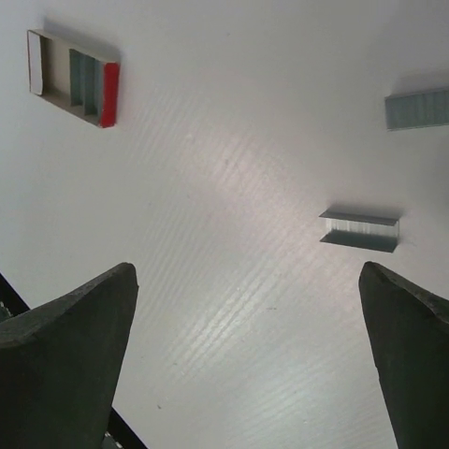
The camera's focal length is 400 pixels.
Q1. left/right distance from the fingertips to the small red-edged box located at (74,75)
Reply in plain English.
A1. Estimate: 10.1 cm left.

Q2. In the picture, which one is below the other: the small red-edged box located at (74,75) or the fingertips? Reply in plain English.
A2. In the picture, the fingertips are below the small red-edged box located at (74,75).

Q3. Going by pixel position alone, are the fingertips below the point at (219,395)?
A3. No.

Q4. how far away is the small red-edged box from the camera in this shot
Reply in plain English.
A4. About 23.4 cm from the camera.

